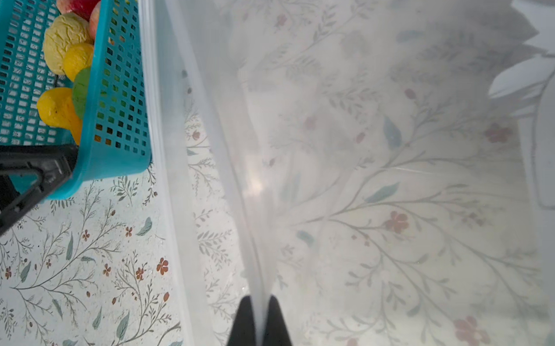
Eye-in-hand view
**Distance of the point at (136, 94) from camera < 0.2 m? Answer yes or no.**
no

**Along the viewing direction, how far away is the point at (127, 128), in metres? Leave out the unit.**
0.307

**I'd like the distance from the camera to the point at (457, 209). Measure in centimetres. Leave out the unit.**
22.0

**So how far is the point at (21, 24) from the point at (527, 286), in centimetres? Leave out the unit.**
60.5

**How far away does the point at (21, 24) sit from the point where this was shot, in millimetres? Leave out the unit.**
378

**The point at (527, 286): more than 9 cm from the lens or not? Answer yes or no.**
yes

